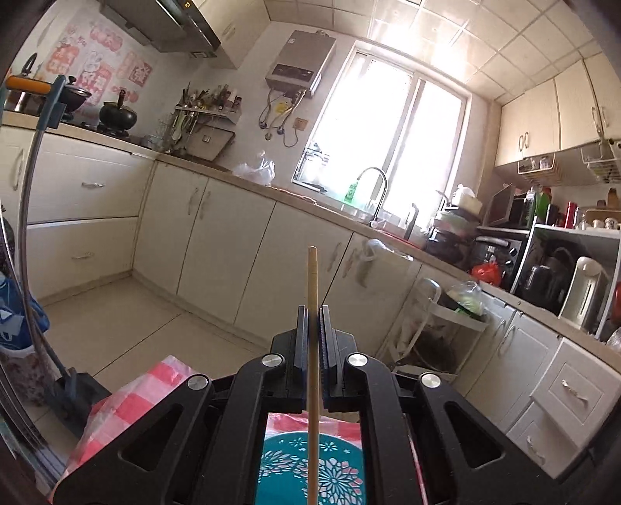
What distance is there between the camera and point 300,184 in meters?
1.576

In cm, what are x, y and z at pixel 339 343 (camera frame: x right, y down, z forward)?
(1.2, 3.7, 9.2)

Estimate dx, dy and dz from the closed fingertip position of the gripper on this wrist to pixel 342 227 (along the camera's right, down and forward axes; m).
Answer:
(0.150, -0.146, 0.923)

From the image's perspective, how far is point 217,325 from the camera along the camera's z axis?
118.2cm

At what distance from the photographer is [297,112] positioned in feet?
4.875

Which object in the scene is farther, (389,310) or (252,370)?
(389,310)

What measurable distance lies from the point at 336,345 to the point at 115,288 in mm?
1445

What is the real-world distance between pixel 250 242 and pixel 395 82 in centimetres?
171.6

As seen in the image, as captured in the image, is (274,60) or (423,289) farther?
(274,60)

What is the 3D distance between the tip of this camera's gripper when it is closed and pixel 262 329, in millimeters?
1113

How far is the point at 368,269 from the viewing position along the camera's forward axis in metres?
0.977

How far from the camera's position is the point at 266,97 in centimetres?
146.4

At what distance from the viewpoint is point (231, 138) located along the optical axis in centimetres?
151.6

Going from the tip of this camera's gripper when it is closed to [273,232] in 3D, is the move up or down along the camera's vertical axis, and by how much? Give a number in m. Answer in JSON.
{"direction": "up", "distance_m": 0.124}

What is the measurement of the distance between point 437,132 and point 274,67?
1.325m

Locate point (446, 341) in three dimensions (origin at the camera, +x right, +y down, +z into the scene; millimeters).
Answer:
(705, 455, 1022)

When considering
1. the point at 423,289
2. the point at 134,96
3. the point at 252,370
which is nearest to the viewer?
the point at 252,370

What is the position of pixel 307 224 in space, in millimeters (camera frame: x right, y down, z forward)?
(-7, -124, 1063)

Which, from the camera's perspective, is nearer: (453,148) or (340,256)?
(340,256)

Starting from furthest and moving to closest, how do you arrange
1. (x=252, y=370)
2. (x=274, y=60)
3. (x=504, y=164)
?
(x=274, y=60)
(x=504, y=164)
(x=252, y=370)

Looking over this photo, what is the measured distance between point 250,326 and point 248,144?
1.210 m

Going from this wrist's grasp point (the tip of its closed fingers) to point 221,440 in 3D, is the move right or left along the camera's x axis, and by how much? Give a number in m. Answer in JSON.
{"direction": "left", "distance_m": 0.022}

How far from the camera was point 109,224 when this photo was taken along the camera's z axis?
879 mm

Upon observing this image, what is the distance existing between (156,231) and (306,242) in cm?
82.9

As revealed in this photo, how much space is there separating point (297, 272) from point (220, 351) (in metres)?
0.534

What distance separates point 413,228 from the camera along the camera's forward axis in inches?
56.56

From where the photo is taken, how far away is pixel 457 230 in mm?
1223
